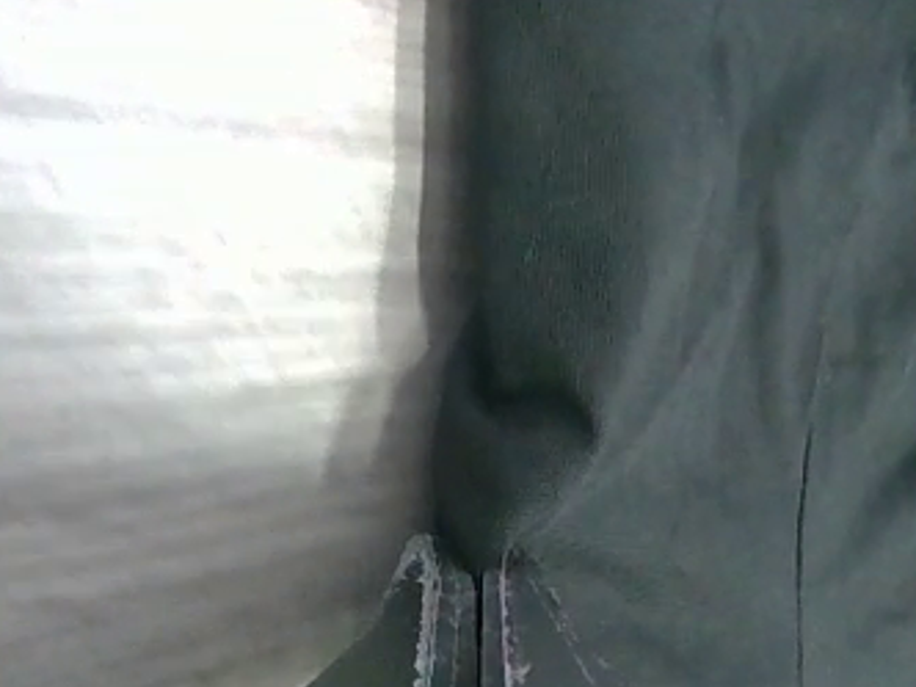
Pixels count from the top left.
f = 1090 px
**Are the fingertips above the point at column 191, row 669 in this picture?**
yep

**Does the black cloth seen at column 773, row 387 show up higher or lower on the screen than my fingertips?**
higher

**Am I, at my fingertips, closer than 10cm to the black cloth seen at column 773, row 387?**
yep

